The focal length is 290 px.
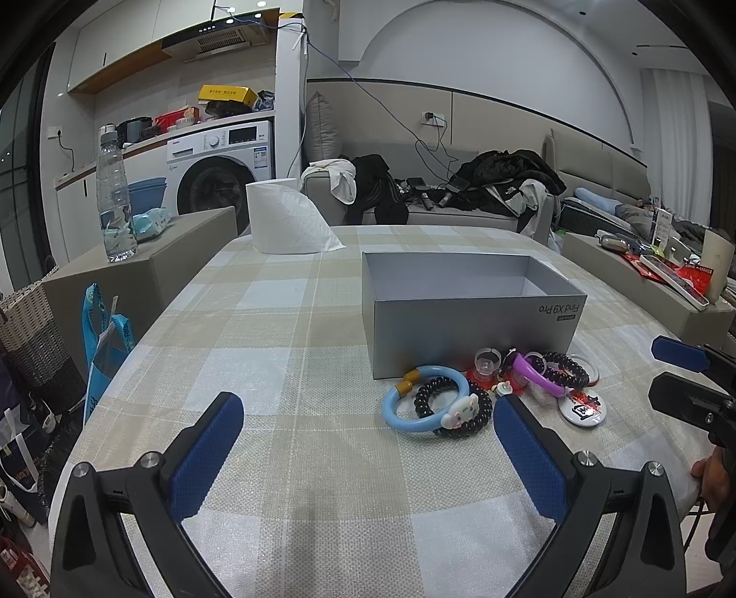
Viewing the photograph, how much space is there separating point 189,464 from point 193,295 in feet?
1.053

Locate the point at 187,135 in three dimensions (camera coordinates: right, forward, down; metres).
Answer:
(-0.945, 1.147, -0.880)

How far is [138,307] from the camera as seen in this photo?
359mm

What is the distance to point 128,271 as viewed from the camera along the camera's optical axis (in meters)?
0.337

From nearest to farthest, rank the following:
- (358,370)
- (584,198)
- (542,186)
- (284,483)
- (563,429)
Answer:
1. (284,483)
2. (563,429)
3. (358,370)
4. (542,186)
5. (584,198)

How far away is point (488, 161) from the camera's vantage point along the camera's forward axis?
1467 mm

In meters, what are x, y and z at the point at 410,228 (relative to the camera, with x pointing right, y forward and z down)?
(0.093, 0.629, -0.157)

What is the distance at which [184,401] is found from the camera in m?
0.174

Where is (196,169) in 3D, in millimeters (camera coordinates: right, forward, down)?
(-868, 1201, -676)

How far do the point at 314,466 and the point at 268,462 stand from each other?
27 mm

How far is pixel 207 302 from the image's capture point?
312mm

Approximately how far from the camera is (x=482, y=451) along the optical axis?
14.7 cm

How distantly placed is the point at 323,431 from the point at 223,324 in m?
0.168

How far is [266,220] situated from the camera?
444mm

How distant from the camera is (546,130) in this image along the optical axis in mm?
1786

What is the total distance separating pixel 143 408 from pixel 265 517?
0.430ft

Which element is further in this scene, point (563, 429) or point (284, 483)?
point (563, 429)

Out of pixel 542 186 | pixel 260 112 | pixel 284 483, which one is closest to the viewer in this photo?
pixel 284 483

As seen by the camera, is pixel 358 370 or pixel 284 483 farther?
pixel 358 370

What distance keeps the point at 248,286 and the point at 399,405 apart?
25.6 centimetres

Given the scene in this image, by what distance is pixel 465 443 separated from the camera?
0.505 ft

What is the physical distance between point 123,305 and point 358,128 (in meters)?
1.806

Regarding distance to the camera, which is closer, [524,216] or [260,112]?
[260,112]
